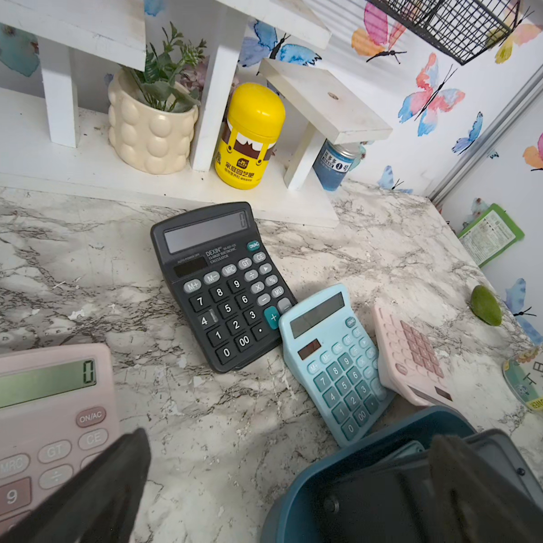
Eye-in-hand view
- If this photo were rotated 180 degrees, would the cream vase end up to the left or right of the keys-up blue calculator located at [330, 351]?
- Right.
- If you stood behind the lens, would the keys-up blue calculator located at [330, 351] be on your right compared to the black calculator located at [227, 285]?
- Yes.
- To get the cream vase out of the picture by the shortest sideways route, do I slide it right or left?
- Left.
- With a left-right mirroring error, which side of the gripper would the black calculator located at [227, 285] show up on in the camera image, left or right?
- Right.
